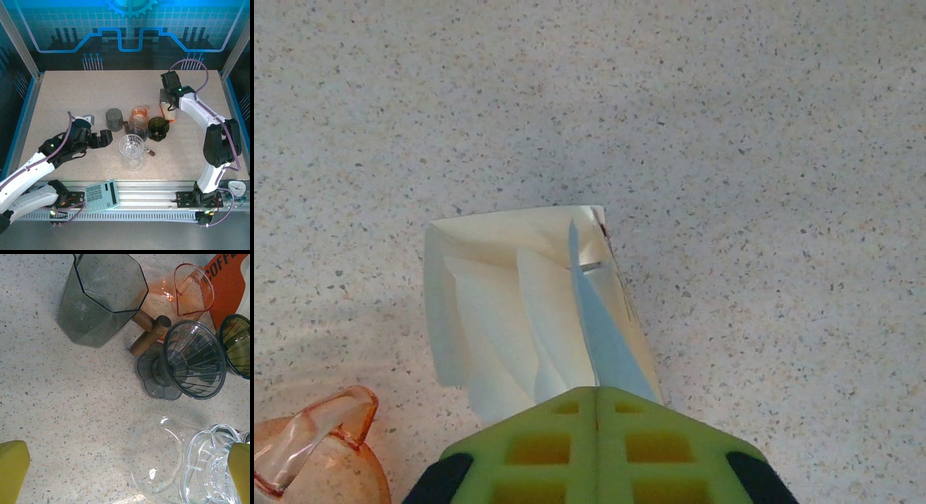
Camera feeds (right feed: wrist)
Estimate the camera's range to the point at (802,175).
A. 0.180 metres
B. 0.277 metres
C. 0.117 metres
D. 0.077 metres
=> B
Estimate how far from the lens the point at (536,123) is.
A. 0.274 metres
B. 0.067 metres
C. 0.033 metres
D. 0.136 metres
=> A
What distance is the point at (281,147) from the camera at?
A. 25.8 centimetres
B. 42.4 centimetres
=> A
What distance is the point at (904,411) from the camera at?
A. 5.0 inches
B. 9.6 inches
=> B
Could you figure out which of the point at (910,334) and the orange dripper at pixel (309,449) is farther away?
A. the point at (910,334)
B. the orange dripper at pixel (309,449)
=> A
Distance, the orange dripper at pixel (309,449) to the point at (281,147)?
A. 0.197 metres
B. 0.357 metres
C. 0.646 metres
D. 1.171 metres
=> A
